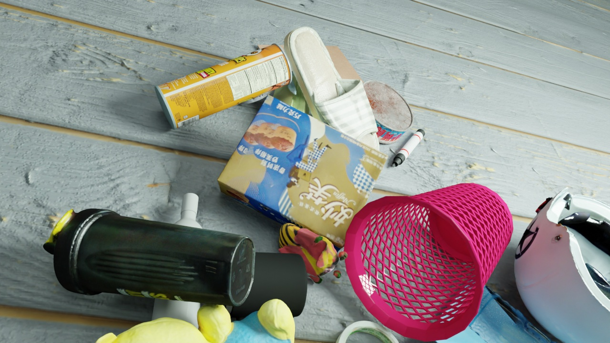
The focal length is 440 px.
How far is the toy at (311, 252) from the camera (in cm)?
59.7
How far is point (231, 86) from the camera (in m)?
0.696
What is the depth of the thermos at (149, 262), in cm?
47.0
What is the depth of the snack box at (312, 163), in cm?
65.5
